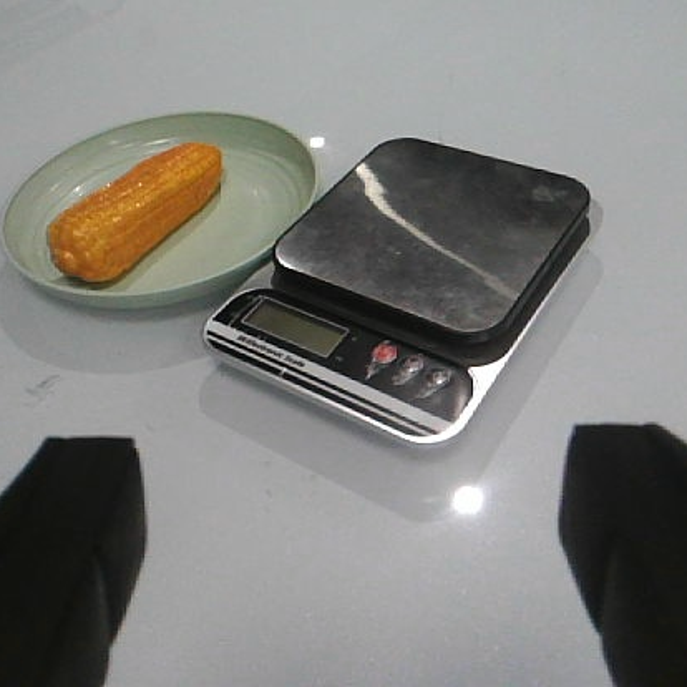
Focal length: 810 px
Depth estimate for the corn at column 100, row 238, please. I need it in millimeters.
Approx. 457 millimeters
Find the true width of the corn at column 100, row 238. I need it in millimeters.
Approx. 45 millimeters
